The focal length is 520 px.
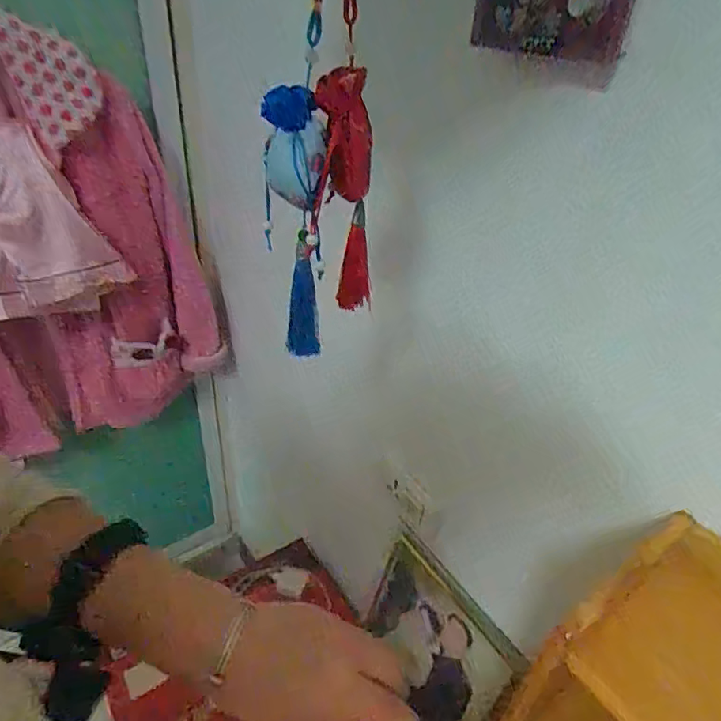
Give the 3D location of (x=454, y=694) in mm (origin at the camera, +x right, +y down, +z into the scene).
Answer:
(126, 448, 692)

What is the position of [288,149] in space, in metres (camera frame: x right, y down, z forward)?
(-0.043, -0.127, 0.311)

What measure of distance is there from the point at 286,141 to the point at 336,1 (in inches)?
3.12

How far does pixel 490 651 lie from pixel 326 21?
0.722 meters

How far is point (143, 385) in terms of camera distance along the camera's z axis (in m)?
0.954

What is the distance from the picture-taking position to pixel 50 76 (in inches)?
25.81

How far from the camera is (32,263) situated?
28.67 inches

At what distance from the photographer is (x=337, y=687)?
2.470 feet

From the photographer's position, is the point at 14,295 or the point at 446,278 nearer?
the point at 446,278

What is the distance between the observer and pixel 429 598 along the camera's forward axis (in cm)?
73.0

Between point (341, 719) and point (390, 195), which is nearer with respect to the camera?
point (390, 195)

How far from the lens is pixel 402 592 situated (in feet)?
2.430

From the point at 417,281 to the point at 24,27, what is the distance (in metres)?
0.553

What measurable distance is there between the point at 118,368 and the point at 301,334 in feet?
1.939

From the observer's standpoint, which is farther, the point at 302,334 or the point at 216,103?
the point at 302,334

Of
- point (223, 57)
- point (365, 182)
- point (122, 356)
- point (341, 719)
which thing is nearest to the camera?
point (223, 57)

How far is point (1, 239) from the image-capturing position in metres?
0.705

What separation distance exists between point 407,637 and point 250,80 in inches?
28.18

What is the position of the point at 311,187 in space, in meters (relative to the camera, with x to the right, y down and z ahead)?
(-0.031, -0.108, 0.323)

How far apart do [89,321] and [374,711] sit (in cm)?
72.7

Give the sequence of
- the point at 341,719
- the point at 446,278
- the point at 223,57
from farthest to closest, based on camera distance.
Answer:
the point at 341,719 → the point at 446,278 → the point at 223,57

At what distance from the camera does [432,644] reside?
2.352 ft

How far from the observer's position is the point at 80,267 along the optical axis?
73.9 centimetres
